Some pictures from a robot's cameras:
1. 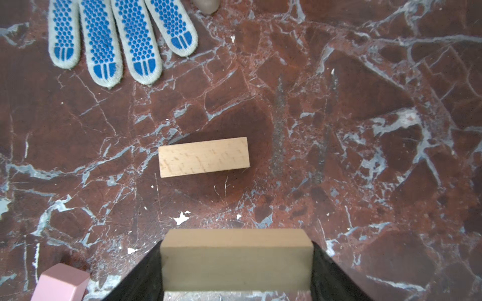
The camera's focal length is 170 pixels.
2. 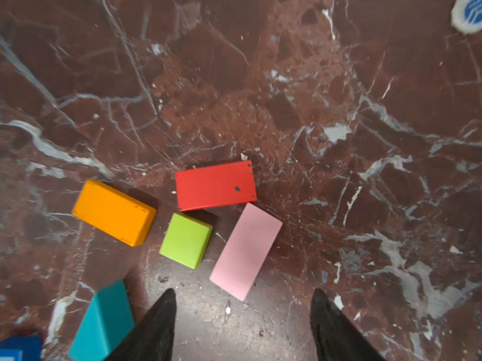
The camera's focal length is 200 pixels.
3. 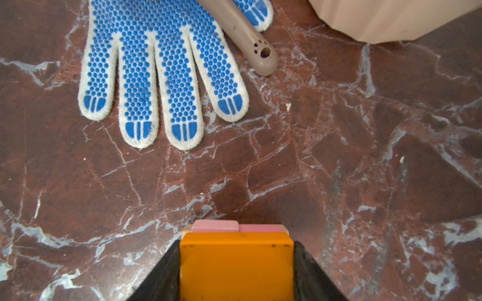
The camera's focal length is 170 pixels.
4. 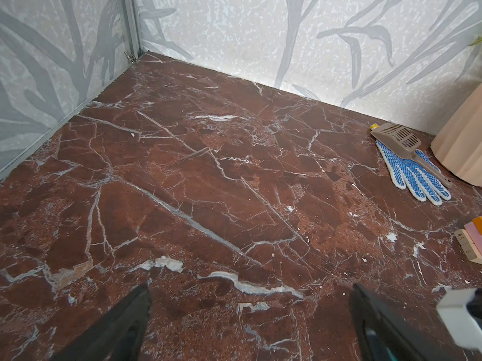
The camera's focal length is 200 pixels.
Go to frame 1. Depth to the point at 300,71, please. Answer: 0.166 m
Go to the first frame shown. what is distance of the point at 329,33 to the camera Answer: 0.170 m
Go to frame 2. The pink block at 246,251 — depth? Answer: 0.147 m
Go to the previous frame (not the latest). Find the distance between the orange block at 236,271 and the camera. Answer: 0.085 m
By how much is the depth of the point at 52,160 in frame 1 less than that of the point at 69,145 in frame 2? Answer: 0.032 m
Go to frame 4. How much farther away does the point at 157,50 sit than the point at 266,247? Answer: 0.287 m
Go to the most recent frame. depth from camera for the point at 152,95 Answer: 0.420 m
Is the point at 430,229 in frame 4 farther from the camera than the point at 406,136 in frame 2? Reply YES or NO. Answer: YES
